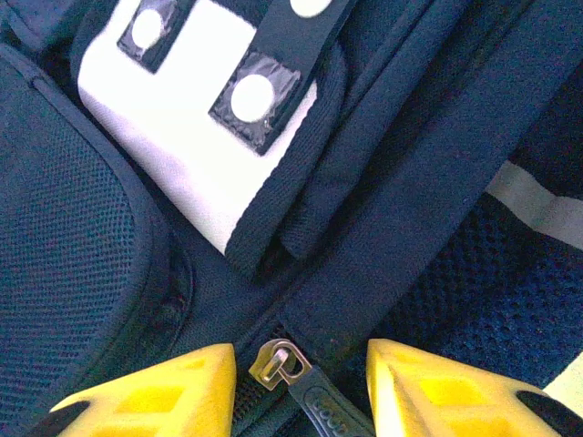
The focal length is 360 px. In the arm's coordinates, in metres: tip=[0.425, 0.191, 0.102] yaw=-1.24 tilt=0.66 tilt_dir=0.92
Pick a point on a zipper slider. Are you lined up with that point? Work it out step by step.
Zipper slider: pixel (331, 411)
Spot straight below the gripper: (301, 357)
Error right in the image: about 0.007 m
Error up in the image: about -0.014 m
Image right, in the arm's axes = (cos(yaw), sin(yaw)) = (cos(-1.24), sin(-1.24)) = (0.325, -0.946)
Image up, in the arm's axes = (-sin(yaw), cos(yaw)) = (0.946, 0.325)
Move = error right * image right + error up * image up = 0.007 * (0.325, -0.946) + (-0.014) * (0.946, 0.325) = (-0.011, -0.011) m
New position = tip + move = (0.425, 0.191) + (-0.011, -0.011) = (0.414, 0.180) m
Distance to move = sqrt((-0.011)^2 + (-0.011)^2) = 0.016 m
Lined up (within 0.02 m)? 0.016 < 0.02, so yes
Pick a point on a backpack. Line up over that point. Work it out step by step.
Backpack: pixel (397, 202)
Spot straight below the gripper: (301, 357)
Error right in the image: about 0.026 m
Error up in the image: about 0.040 m
Image right, in the arm's axes = (cos(yaw), sin(yaw)) = (cos(-1.24), sin(-1.24)) = (0.325, -0.946)
Image up, in the arm's axes = (-sin(yaw), cos(yaw)) = (0.946, 0.325)
Move = error right * image right + error up * image up = 0.026 * (0.325, -0.946) + 0.040 * (0.946, 0.325) = (0.046, -0.012) m
New position = tip + move = (0.425, 0.191) + (0.046, -0.012) = (0.471, 0.179) m
Distance to move = sqrt(0.046^2 + (-0.012)^2) = 0.048 m
Already lined up (within 0.02 m)? 0.048 >= 0.02, so no
